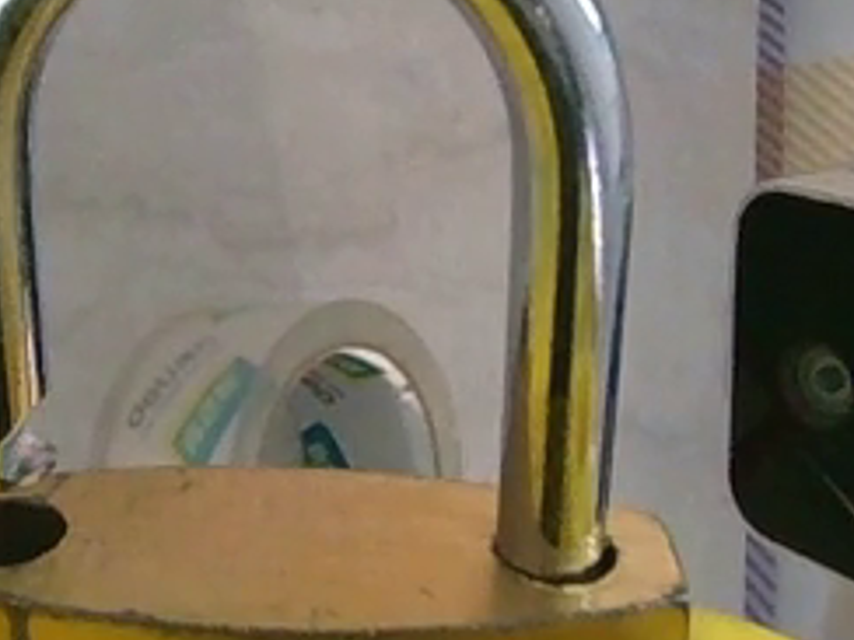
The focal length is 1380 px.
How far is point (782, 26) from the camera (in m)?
0.829
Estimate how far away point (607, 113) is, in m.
0.078
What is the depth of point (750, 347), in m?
0.146
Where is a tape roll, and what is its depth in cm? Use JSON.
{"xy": [239, 414], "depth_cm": 33.1}
